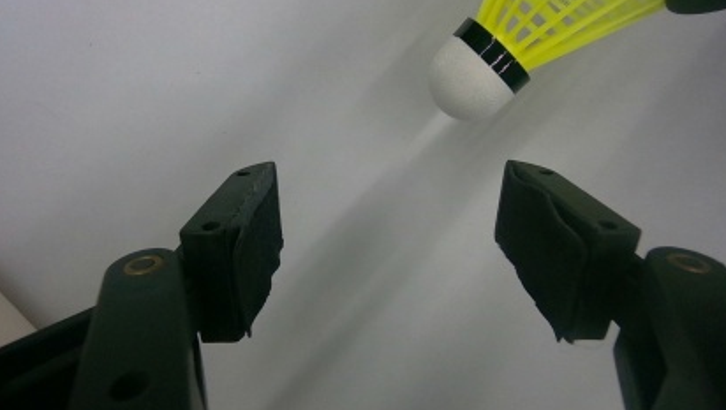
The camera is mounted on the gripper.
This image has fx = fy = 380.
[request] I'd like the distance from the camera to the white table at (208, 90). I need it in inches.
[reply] Its depth is about 6 in.
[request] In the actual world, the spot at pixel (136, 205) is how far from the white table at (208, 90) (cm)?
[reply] I get 5 cm.
